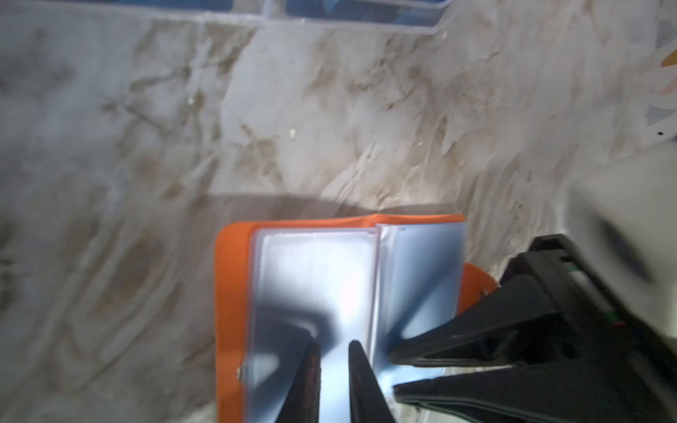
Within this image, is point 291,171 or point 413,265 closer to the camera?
point 291,171

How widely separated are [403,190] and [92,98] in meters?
0.128

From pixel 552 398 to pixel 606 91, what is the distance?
0.352 metres

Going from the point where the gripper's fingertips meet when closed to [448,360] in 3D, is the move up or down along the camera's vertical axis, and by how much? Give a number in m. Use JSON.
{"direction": "down", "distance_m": 0.022}

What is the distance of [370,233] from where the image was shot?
0.363 feet

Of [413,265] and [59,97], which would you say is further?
[413,265]

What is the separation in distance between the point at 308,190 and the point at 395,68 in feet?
0.246

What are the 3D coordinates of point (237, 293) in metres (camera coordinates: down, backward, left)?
(0.023, -0.082, 0.033)

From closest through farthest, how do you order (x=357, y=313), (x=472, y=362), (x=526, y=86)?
(x=357, y=313) < (x=472, y=362) < (x=526, y=86)

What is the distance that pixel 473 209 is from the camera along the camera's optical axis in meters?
0.169

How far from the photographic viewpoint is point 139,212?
0.255 feet

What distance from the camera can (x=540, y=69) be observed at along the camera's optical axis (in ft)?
0.633

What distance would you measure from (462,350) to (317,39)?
6.52 inches

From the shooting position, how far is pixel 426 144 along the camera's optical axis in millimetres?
138

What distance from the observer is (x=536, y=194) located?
215mm

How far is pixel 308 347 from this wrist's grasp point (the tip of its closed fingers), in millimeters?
11

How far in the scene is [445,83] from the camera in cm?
14.0

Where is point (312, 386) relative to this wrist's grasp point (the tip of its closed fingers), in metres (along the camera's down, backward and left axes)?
(-0.005, 0.022, 0.006)

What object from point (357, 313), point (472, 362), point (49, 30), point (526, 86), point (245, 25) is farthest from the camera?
point (526, 86)

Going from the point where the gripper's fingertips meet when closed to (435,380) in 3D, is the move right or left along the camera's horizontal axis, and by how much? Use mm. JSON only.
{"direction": "right", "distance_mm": 47}

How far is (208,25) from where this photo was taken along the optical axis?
81 millimetres

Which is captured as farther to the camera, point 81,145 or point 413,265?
point 413,265

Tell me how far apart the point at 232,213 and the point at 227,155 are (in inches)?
0.80

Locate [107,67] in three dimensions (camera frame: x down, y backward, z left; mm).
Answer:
(-43, -70, 67)

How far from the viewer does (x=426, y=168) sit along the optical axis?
5.56 inches

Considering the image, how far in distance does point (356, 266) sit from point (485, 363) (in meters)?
0.104

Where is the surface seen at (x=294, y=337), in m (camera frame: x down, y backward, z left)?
(0.042, -0.094, 0.016)
